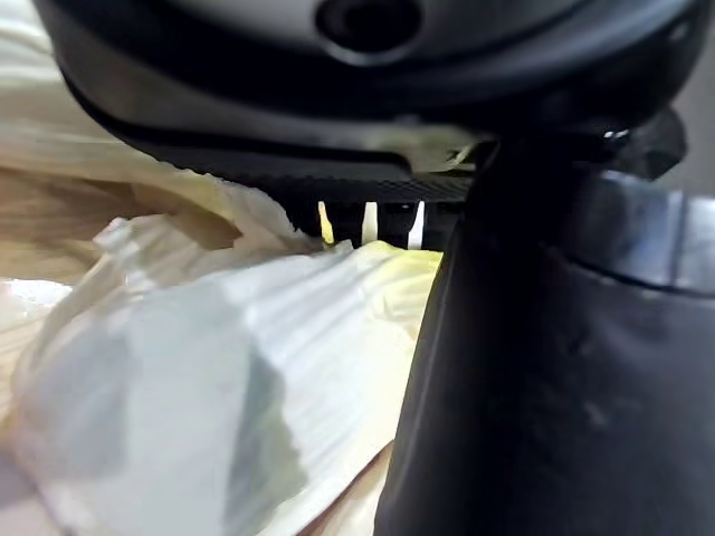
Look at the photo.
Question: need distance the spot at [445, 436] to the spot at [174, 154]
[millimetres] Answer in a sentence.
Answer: The segment joining the spot at [445, 436] and the spot at [174, 154] has a length of 68 mm.

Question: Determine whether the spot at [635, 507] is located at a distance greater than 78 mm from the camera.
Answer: nope

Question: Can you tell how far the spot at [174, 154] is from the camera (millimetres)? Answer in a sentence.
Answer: The spot at [174, 154] has a depth from the camera of 62 mm.

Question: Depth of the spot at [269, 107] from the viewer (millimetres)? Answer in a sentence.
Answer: Relative to the camera, the spot at [269, 107] sits at a depth of 47 mm.

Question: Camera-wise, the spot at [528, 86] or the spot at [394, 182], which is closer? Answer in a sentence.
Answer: Between the spot at [394, 182] and the spot at [528, 86], the nearer to the camera turns out to be the spot at [528, 86].

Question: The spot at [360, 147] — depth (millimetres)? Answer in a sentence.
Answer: In camera coordinates, the spot at [360, 147] has a depth of 56 mm.

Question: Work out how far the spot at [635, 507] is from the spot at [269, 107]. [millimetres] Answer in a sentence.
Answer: From the spot at [635, 507] to the spot at [269, 107] it is 65 mm.

